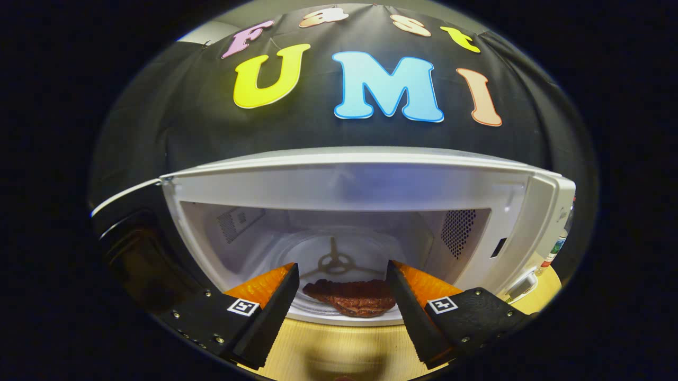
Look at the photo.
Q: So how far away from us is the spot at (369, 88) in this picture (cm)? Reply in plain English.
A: It's about 41.4 cm away.
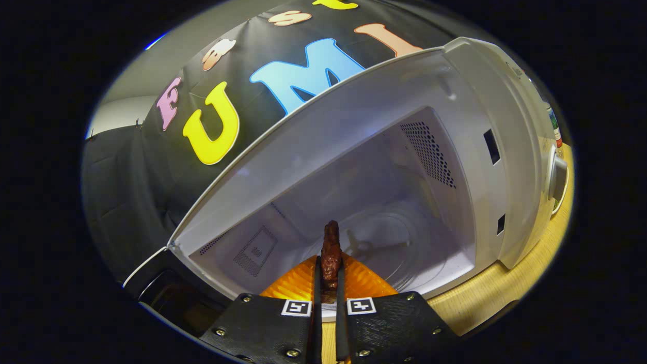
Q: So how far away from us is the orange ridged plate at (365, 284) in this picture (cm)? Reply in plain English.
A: It's about 8.3 cm away.
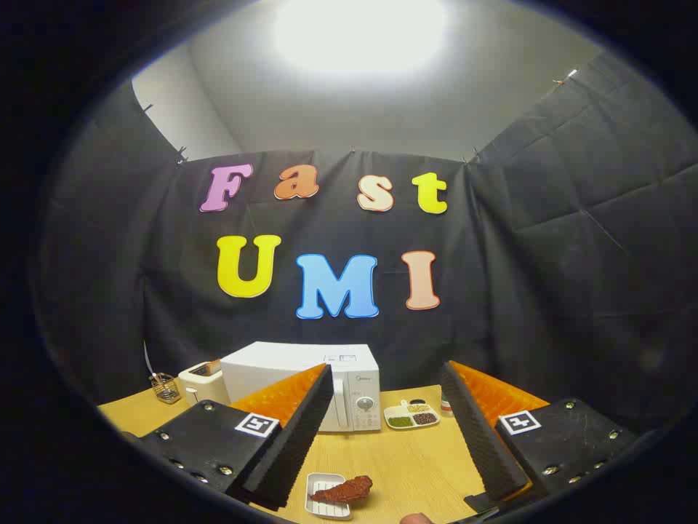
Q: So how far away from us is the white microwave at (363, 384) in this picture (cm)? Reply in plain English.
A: It's about 47.6 cm away.
